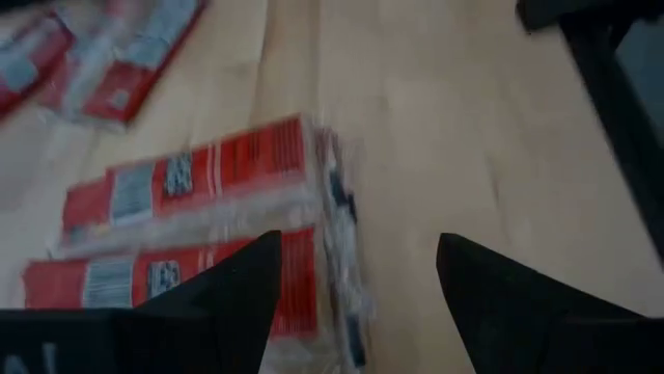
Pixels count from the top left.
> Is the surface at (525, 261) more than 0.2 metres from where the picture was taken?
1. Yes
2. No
2
